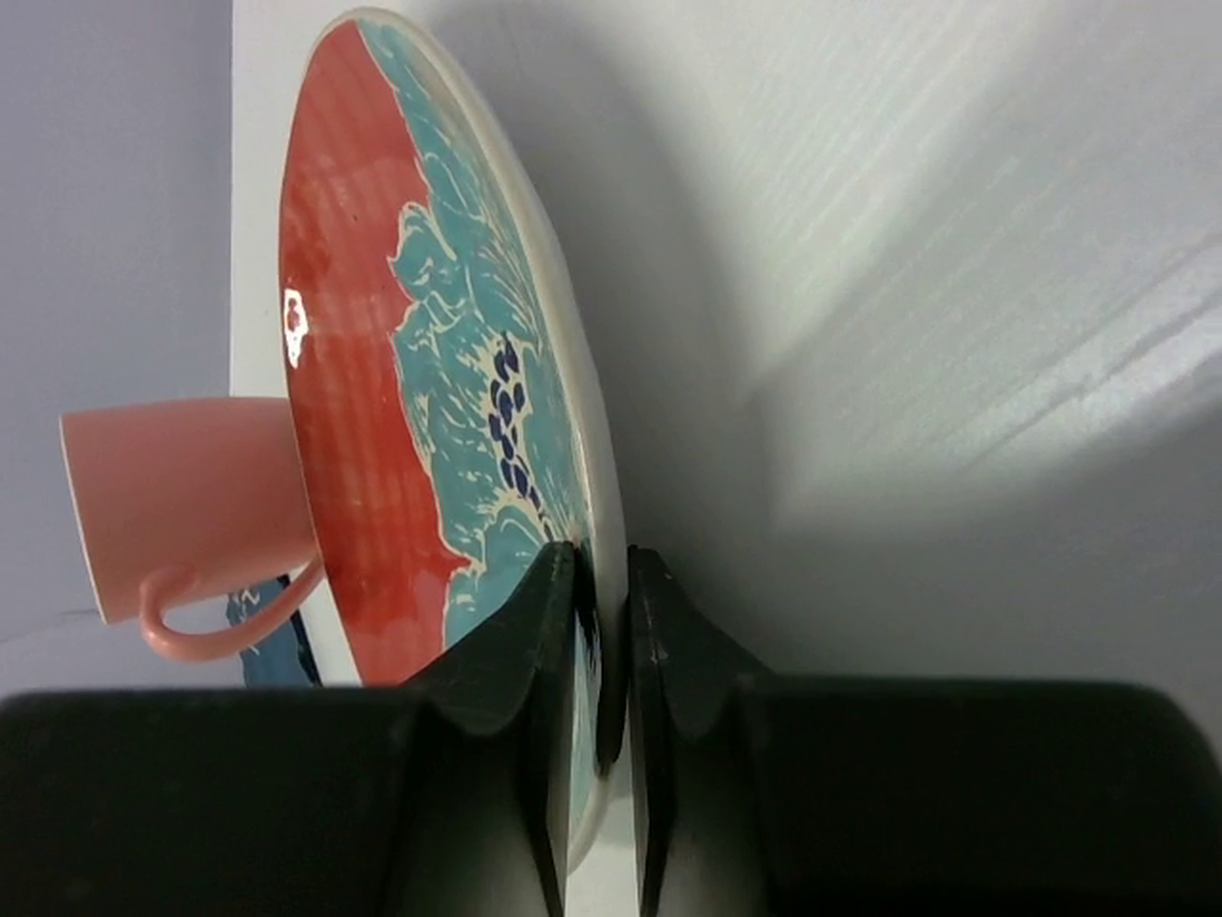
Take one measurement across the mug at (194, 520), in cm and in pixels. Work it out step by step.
True size ~ 9.9 cm
Endpoints: (170, 402), (223, 657)
Apparent size = sqrt((223 - 170)**2 + (657 - 402)**2) = 260 px
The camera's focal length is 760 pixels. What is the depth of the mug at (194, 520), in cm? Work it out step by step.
Depth = focal length * true size / apparent size = 760 * 9.9 / 260 = 28.9 cm
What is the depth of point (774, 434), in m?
0.116
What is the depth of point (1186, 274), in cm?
6.9
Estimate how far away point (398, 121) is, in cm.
17.0
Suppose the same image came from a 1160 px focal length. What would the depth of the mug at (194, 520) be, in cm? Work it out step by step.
Depth = focal length * true size / apparent size = 1160 * 9.9 / 260 = 44.2 cm
